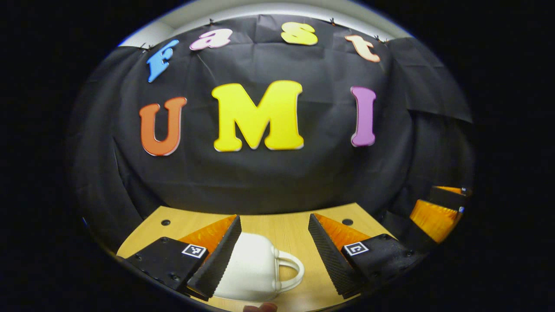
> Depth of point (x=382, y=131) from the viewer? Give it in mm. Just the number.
543
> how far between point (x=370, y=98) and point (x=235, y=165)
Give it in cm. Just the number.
70.5
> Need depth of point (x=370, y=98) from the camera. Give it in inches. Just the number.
19.5
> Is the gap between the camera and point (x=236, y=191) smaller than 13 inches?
no
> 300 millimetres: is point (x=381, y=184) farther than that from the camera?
yes
